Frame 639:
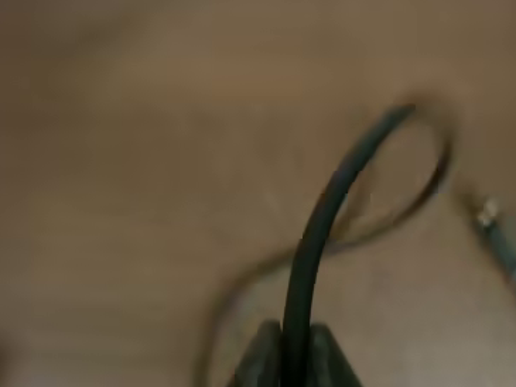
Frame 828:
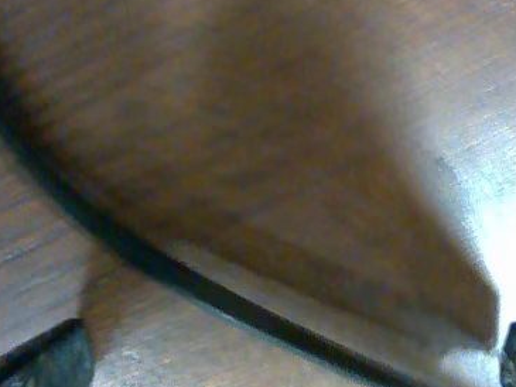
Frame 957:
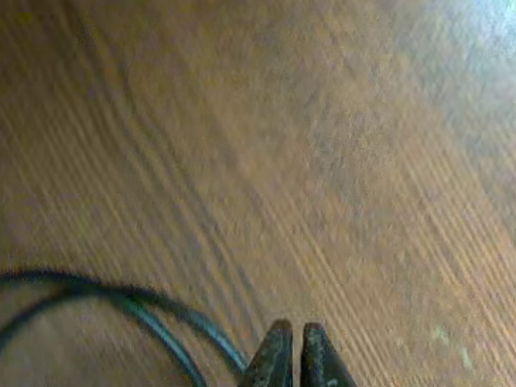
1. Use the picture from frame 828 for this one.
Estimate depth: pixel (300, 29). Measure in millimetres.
79 mm.
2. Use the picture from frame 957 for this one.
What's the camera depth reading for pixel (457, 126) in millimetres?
170 mm.
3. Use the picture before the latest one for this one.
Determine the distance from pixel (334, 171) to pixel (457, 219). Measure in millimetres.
27 mm.
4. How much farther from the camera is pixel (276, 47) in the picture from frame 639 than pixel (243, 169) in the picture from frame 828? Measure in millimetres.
178 mm.
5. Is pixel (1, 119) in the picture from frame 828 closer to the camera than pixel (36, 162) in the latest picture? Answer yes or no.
Yes.
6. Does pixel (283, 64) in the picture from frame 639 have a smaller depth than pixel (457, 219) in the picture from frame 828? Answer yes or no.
No.
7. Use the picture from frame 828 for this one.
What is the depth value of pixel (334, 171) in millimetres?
88 mm.
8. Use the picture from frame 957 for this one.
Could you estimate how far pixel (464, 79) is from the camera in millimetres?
167 mm.
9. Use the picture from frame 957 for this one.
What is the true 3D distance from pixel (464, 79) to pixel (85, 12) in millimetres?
160 mm.
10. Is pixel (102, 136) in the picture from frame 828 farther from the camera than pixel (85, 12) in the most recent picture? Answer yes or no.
No.
